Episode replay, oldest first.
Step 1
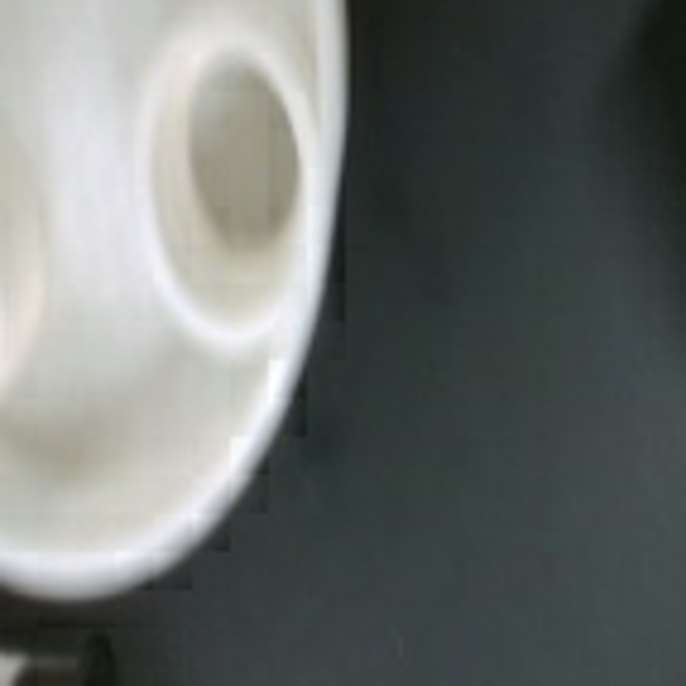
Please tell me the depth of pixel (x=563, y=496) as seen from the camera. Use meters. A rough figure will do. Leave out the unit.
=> 0.17
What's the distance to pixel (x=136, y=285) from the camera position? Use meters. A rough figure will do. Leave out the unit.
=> 0.16
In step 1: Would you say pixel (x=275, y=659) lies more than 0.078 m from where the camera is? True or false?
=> True
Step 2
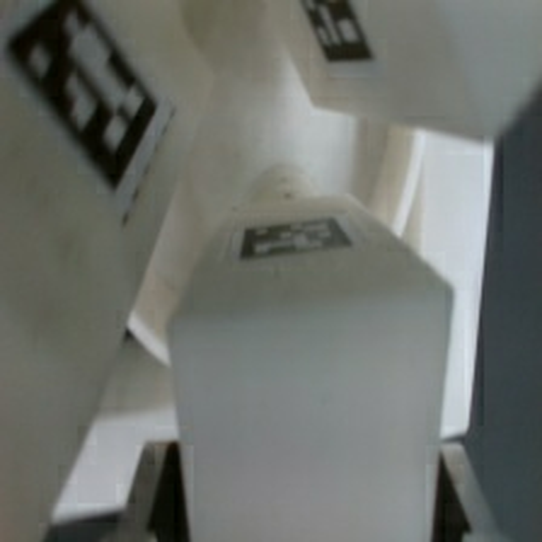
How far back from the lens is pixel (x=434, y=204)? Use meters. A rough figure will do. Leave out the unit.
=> 0.11
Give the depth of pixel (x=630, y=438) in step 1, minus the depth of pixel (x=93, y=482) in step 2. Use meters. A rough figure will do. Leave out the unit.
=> 0.04
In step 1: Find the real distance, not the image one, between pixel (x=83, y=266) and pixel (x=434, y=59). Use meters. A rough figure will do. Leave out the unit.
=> 0.08
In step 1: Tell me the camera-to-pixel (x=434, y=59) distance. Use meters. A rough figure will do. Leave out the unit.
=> 0.16
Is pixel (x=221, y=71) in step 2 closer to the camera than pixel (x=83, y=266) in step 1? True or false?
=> True
